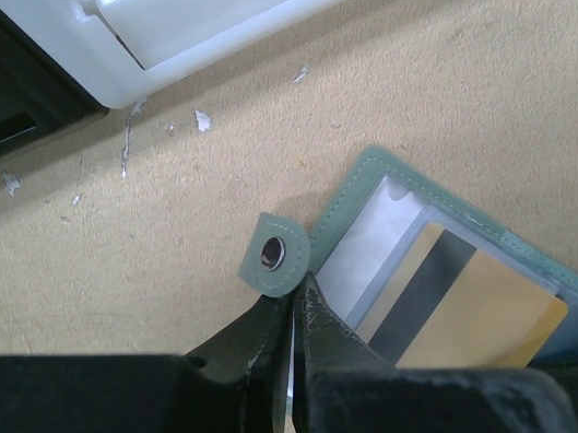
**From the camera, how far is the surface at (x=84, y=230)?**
156 millimeters

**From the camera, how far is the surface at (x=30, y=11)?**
90 millimeters

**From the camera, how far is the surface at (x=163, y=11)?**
101 millimeters

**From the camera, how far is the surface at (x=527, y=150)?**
143 millimeters

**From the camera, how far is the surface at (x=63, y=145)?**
151 millimeters

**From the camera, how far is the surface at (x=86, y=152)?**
151 millimeters

